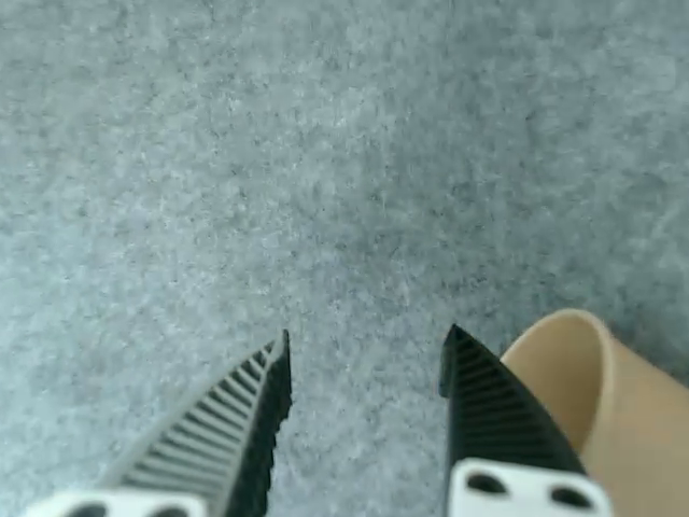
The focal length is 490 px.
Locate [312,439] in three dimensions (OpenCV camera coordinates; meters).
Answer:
(-0.006, 0.067, 0.173)

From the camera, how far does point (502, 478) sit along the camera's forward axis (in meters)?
0.075

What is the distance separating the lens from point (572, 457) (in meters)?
0.083

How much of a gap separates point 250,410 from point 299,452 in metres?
0.089

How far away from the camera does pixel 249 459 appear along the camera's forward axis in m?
0.086

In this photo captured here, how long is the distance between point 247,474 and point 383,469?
0.329 ft

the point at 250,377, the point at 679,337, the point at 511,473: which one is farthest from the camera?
the point at 679,337

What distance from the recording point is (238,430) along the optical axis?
0.090 metres

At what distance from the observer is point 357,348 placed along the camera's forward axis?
0.169 meters

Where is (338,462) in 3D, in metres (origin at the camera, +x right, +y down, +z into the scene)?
(0.003, 0.075, 0.173)

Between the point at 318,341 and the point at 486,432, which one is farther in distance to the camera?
the point at 318,341

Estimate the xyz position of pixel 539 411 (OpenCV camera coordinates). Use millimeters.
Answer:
(40, 31, 94)

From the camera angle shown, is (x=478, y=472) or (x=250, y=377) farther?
(x=250, y=377)

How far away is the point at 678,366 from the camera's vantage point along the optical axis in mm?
160

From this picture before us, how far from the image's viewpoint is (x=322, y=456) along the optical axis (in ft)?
0.570

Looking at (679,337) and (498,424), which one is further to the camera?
(679,337)

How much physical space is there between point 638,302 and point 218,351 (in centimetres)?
14.5

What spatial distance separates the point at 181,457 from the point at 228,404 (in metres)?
0.015

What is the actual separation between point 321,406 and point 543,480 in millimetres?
104

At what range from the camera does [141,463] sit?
0.083 metres

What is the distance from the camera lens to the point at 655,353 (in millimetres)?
161

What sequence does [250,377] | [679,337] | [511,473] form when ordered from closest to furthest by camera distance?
[511,473], [250,377], [679,337]

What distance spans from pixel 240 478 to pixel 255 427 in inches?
0.44
